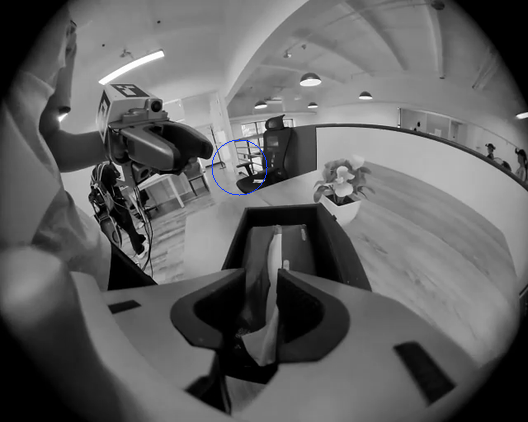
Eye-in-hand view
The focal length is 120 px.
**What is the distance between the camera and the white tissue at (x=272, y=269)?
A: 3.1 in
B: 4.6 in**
B

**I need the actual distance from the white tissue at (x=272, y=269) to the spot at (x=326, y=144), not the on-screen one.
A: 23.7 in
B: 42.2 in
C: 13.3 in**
B

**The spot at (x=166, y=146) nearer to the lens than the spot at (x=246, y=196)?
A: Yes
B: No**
A

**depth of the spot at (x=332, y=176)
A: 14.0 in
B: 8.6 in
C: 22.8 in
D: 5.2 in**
B

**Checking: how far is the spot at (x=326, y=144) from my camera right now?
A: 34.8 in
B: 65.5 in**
A

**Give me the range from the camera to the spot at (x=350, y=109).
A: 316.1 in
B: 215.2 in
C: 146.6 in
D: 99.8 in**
C

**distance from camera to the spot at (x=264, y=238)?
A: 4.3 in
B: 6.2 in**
B

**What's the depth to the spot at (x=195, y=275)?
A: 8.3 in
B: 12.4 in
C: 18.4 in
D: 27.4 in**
A

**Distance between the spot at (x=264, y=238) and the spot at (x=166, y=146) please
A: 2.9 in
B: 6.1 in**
B

